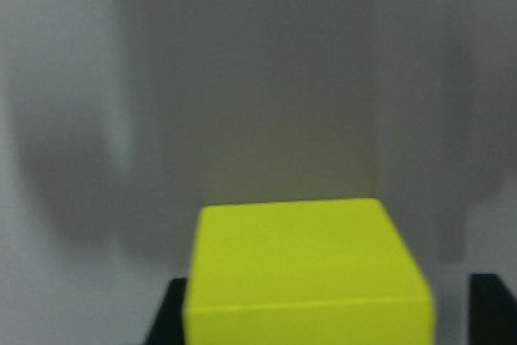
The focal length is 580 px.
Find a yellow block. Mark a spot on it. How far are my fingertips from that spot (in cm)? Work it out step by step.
Where the fingertips would meet: at (333, 300), depth ≈ 16.0 cm
Yellow block: at (308, 290), depth ≈ 11.6 cm
Ahead = object depth − fingertip depth = 11.6 − 16.0 = -4.4 cm
Right of the fingertips ≈ -0.8 cm
Down from the fingertips ≈ -1.8 cm
Distance = √(ahead² + right² + down²) = √((-4.4)² + (-0.8)² + (-1.8)²) = 4.8 cm
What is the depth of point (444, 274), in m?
0.17
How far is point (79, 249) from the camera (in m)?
0.16
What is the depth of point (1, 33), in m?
0.15
